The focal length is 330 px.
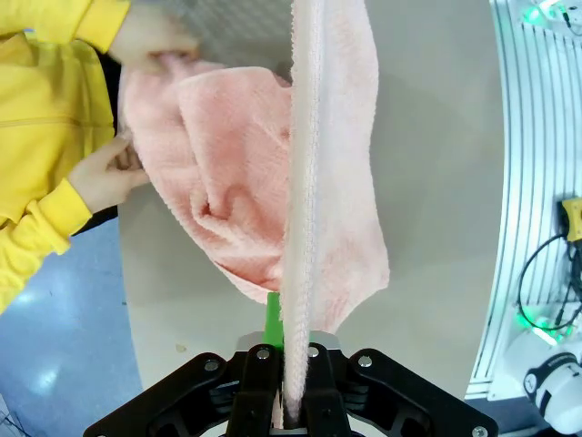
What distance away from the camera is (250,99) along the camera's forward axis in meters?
0.396

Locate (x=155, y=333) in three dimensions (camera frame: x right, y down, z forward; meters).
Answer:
(-0.235, 0.191, 0.523)

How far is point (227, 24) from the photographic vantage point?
16.90 inches

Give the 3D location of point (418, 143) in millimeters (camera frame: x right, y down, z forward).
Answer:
(175, -110, 420)

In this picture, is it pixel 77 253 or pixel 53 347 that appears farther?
pixel 53 347

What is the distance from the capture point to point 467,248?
431 millimetres

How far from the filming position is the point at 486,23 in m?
0.372

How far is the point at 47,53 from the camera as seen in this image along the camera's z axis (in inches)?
12.45

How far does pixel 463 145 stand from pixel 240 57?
0.341 metres

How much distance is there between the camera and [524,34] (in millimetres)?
474

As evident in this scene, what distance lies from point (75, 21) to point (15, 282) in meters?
0.349

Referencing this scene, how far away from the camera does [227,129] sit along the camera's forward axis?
0.405 metres

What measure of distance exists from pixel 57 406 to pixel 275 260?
8.655 feet

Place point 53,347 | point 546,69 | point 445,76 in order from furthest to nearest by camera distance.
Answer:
point 53,347 → point 546,69 → point 445,76

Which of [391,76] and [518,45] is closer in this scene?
[391,76]

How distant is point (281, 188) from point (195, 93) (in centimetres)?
16.6

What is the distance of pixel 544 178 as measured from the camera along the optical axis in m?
0.521

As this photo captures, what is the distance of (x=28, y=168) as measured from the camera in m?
0.332

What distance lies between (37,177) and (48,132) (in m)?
0.062

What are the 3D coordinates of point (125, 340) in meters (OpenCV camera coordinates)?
(-0.907, 0.644, 1.589)

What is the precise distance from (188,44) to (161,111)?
0.101 m

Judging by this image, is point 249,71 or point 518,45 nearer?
point 249,71

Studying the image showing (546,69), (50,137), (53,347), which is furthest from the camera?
(53,347)
